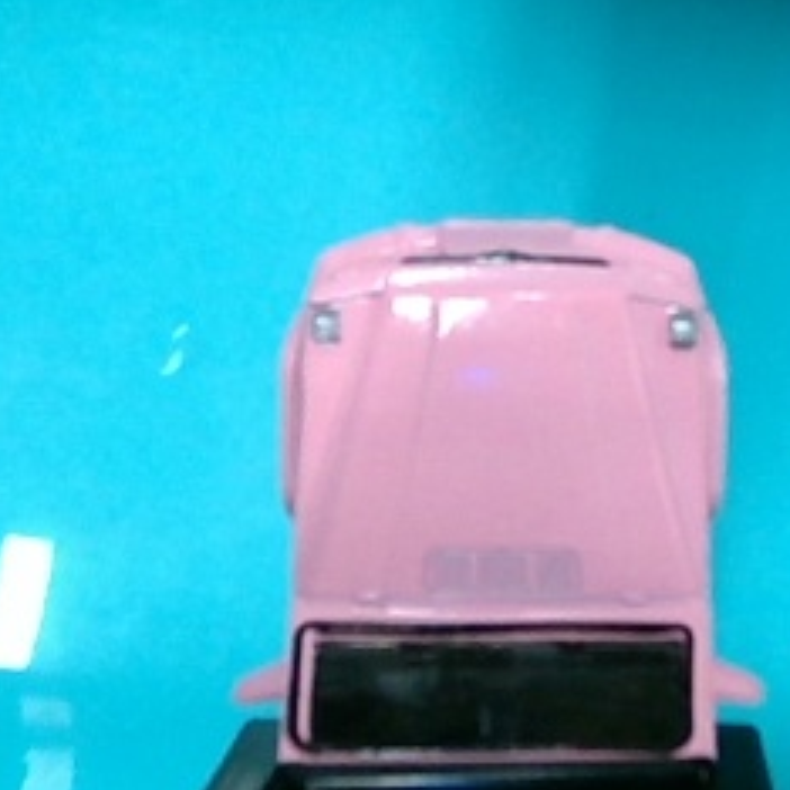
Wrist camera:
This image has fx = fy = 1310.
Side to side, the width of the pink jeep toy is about 53 mm.
